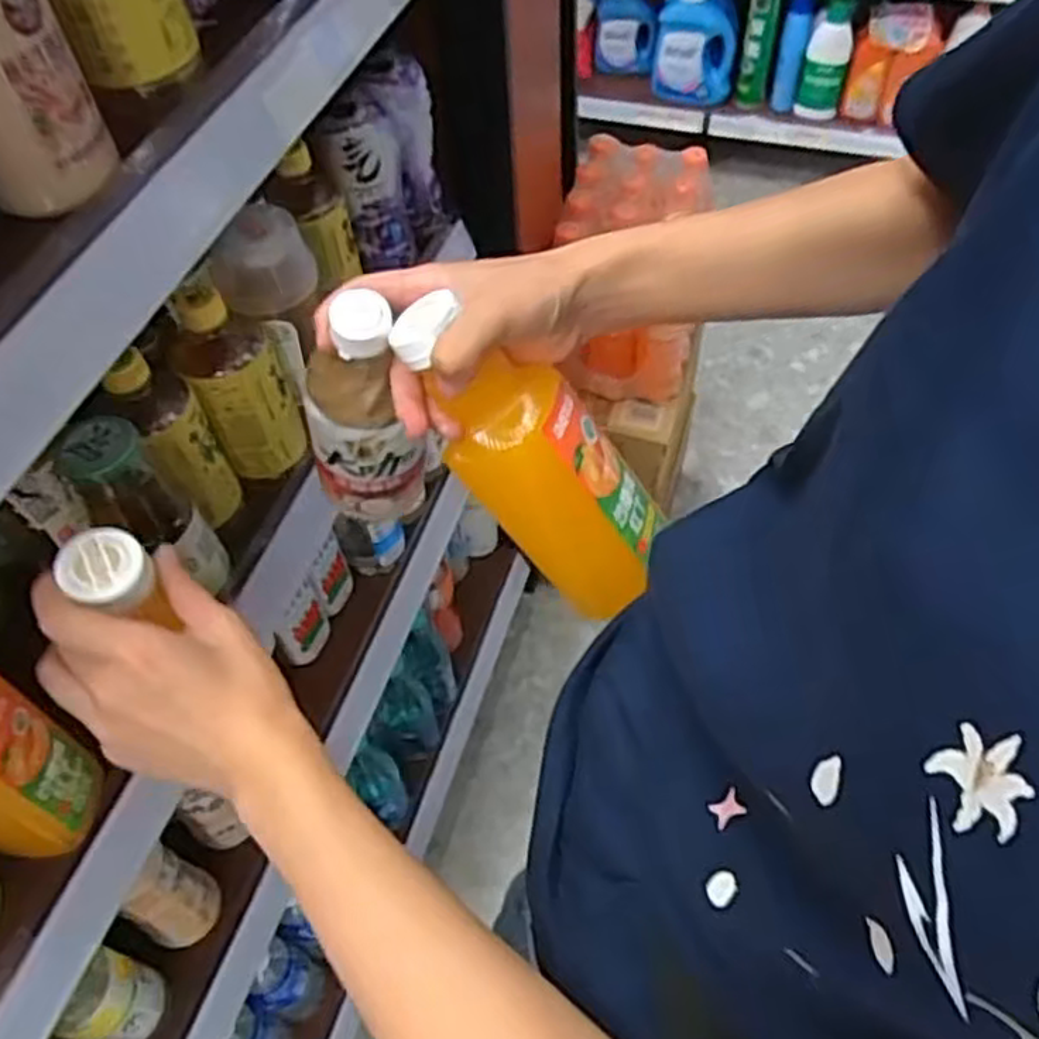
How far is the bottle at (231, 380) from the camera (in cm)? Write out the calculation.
Edge pixels: (185, 283), (290, 470)
Actual size: about 15.9 cm
Size in the image = sqrt((290 - 185)^2 + (470 - 283)^2) = 214 px
Focal length: about 900 px
Distance from the camera = focal length * actual size / size in the image = 900 * 15.9 / 214 = 66.9 cm
